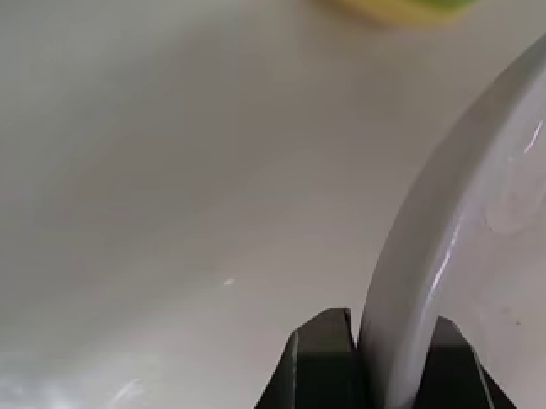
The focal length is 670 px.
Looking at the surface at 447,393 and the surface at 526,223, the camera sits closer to the surface at 447,393.
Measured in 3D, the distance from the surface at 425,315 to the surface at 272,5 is 178 mm.
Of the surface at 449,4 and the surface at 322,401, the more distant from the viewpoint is the surface at 449,4.
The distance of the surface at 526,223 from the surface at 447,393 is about 55 mm.
